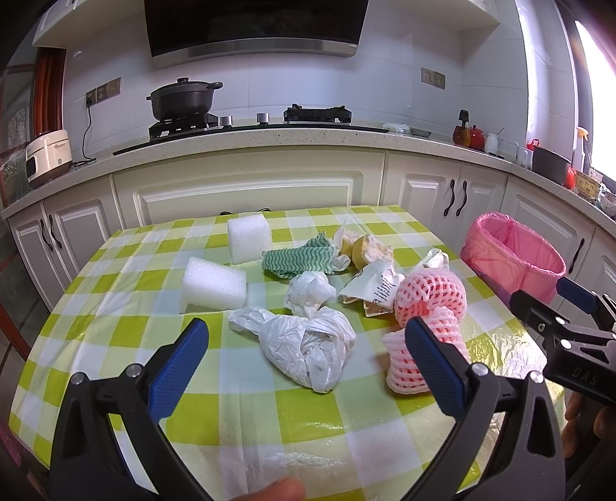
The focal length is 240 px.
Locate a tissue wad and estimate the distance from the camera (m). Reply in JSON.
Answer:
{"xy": [310, 291], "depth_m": 0.254}

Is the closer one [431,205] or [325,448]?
[325,448]

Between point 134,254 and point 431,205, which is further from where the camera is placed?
point 431,205

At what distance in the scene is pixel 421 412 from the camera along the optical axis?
172 mm

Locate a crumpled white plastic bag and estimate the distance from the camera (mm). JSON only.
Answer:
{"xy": [304, 347], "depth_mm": 200}

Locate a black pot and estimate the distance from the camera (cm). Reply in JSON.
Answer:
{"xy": [183, 100], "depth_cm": 55.3}

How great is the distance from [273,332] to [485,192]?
89.3 cm

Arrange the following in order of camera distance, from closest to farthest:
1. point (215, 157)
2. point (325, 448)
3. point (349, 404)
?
point (325, 448)
point (349, 404)
point (215, 157)

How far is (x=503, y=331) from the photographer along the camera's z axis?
0.789ft

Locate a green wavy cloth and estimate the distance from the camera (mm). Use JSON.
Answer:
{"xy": [298, 260], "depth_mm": 301}

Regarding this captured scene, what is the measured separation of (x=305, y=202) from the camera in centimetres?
59.6

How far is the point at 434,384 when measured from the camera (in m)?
0.076

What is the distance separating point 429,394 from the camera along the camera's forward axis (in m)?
0.188

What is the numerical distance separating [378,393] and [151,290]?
0.346m

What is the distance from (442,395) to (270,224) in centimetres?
47.3

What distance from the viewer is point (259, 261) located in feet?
1.272

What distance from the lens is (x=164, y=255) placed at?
400 millimetres

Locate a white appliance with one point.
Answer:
(46, 154)

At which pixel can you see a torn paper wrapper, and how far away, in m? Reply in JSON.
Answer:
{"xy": [375, 287], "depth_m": 0.273}

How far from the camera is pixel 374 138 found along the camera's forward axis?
19.90 inches

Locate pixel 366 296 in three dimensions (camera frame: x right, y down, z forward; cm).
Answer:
(7.0, 5.0, 27.1)

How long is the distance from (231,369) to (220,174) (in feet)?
1.475

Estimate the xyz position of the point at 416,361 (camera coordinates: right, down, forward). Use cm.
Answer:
(5.2, 5.1, 9.6)
